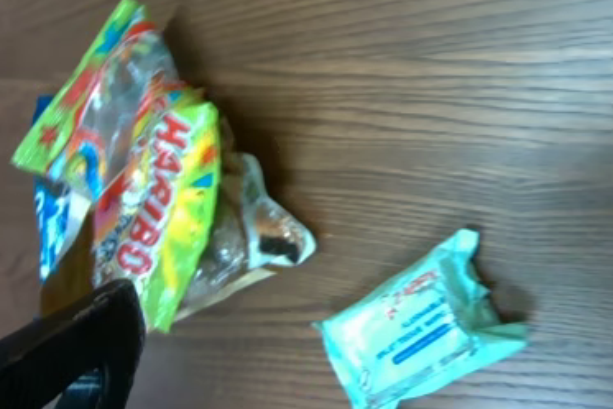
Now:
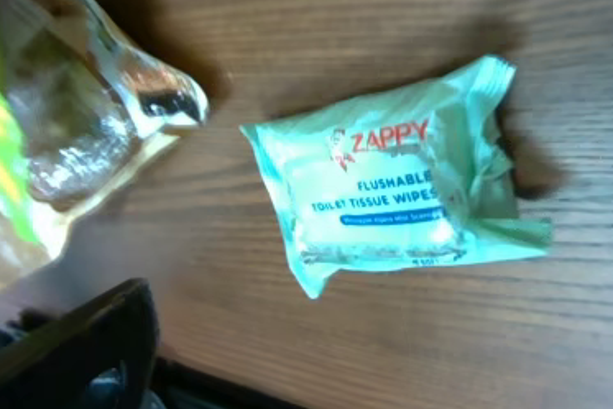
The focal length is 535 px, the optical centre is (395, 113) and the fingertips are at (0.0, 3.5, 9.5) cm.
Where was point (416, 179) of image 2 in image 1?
[436, 304]
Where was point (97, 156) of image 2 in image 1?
[212, 277]
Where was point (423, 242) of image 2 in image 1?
[448, 349]
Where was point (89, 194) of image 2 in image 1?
[187, 306]
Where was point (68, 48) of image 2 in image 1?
[226, 196]
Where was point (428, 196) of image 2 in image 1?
[445, 313]
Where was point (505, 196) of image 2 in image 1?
[491, 319]
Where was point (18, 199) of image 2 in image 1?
[172, 291]
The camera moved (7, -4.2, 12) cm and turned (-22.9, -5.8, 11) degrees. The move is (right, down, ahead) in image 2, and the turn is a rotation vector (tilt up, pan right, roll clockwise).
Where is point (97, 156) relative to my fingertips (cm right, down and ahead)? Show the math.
Match in image 1: (212, 277)
Lens distortion: small
Without the rotation = (212, 277) rotated by (22.9, 5.8, -11) degrees = (290, 82)
Disparity in x = 290 - 97 = 193 px
Pixels from centre = 290 - 395 = -105 px
Depth = (focal length × move right - pixels from centre × move ahead) / disparity = (535 × 7 - (-105) × 12) / 193 = (3745 - (-1260)) / 193 = 5005 / 193 = 25.9 cm
Right of the camera ≈ -14.6 cm
Down from the camera ≈ 2.1 cm
Offset = (right, down, depth) - fingertips = (-14.6, 2.1, 25.9) - (0.0, 3.5, 9.5) = (-14.6, -1.4, 16.4) cm
Would the fingertips close on that exact spot? no
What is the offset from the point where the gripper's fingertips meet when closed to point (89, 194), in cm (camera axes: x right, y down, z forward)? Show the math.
Match in image 1: (187, 306)
Lens distortion: small
Without the rotation = (187, 306) rotated by (22.9, 5.8, -11) degrees = (276, 110)
Disparity in x = 276 - 89 = 187 px
Pixels from centre = 276 - 395 = -119 px
Depth = (focal length × move right - pixels from centre × move ahead) / disparity = (535 × 7 - (-119) × 12) / 187 = (3745 - (-1428)) / 187 = 5173 / 187 = 27.7 cm
Right of the camera ≈ -16.1 cm
Down from the camera ≈ 4.2 cm
Offset = (right, down, depth) - fingertips = (-16.1, 4.2, 27.7) - (0.0, 3.5, 9.5) = (-16.1, 0.7, 18.2) cm
Would the fingertips close on that exact spot? no
